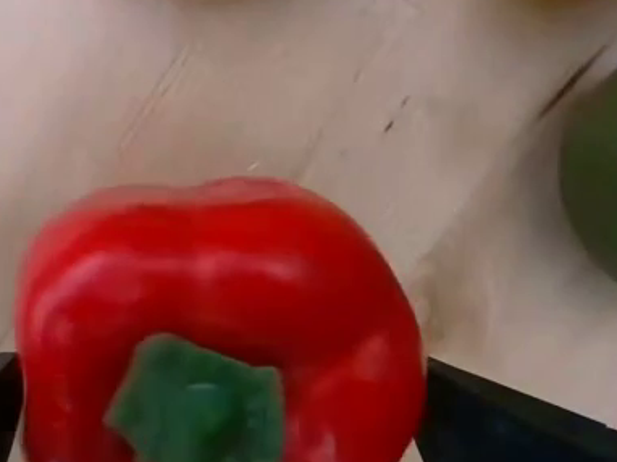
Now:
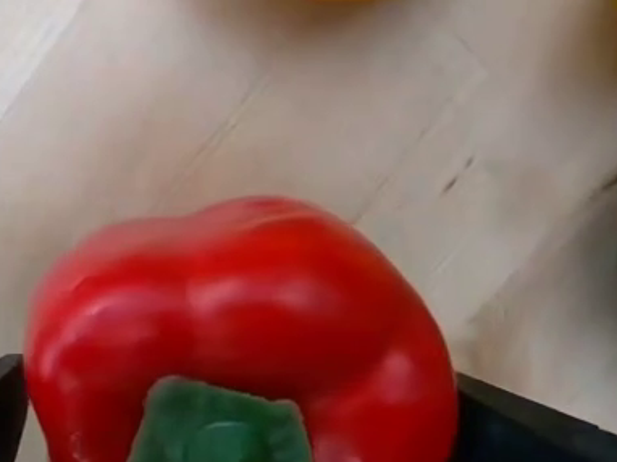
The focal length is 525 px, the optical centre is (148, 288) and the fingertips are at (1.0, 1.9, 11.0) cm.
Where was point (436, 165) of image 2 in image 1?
[373, 108]
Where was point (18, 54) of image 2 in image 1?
out of view
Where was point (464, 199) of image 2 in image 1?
[405, 139]
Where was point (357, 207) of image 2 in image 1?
[301, 157]
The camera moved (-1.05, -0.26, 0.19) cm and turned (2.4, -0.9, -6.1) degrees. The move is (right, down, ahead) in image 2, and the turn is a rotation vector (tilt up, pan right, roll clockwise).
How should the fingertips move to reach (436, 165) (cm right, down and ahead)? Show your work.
Match in image 1: (373, 108)
Lens distortion: small
Corrected for the turn = (373, 108) rotated by (-2.4, 0.9, 6.1) degrees = (397, 156)
Parallax in x = 397 - 436 = -39 px
Pixels from centre = 397 - 148 = 249 px
Depth = (focal length * move right - pixels from centre * move ahead) / parallax = (525 * (-1.05) - 249 * 0.19) / (-39) = (-551.25 - 47.31) / (-39) = -598.56 / (-39) = 15.3 cm
Right of the camera = (x - centre x) * depth / focal length = (436 - 148) * 15.3 / 525 = 8.4 cm
Down from the camera = (y - centre y) * depth / focal length = (165 - 288) * 15.3 / 525 = -3.6 cm
Offset = (right, down, depth) - fingertips = (8.4, -3.6, 15.3) - (1.0, 1.9, 11.0) = (7.4, -5.5, 4.3) cm
Is that point where the fingertips would close? no
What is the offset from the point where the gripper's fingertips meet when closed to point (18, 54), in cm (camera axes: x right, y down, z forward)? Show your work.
Match in image 1: out of view, so can't triangulate
Depth by eye ~ 13.4 cm
Right of the camera = (x - centre x) * depth / focal length = (18 - 148) * 13.4 / 525 = -3.3 cm
Down from the camera = (y - centre y) * depth / focal length = (54 - 288) * 13.4 / 525 = -6.0 cm
Offset = (right, down, depth) - fingertips = (-3.3, -6.0, 13.4) - (1.0, 1.9, 11.0) = (-4.3, -7.9, 2.4) cm
Is that point where the fingertips would close? no
